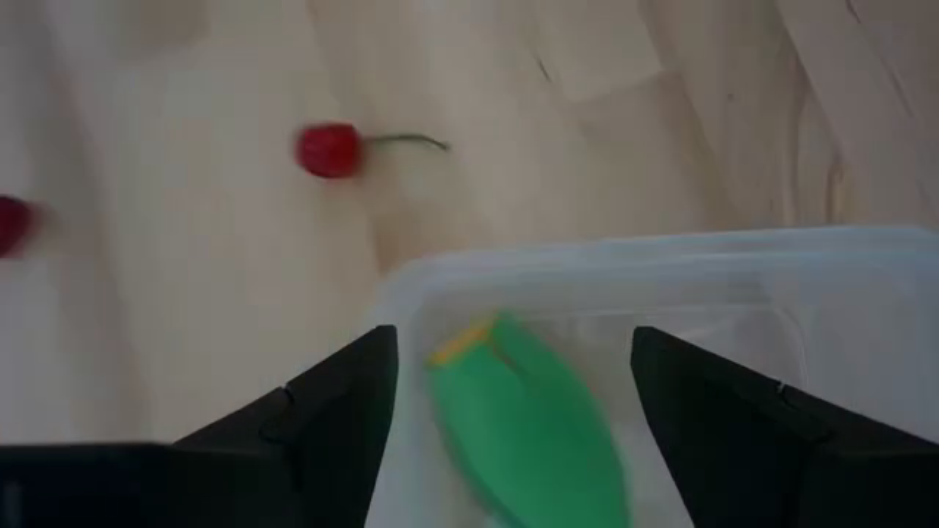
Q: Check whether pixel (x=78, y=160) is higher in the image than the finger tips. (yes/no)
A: Yes.
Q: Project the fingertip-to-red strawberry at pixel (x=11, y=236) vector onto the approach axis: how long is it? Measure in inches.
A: Roughly 3.9 inches.
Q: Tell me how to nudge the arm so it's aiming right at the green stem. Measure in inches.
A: 1.8 inches to the left, 1.5 inches up.
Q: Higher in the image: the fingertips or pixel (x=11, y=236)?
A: Pixel (x=11, y=236).
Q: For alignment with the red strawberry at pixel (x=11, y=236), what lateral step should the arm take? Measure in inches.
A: 8.3 inches to the left.
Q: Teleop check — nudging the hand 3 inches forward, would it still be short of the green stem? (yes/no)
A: Yes.
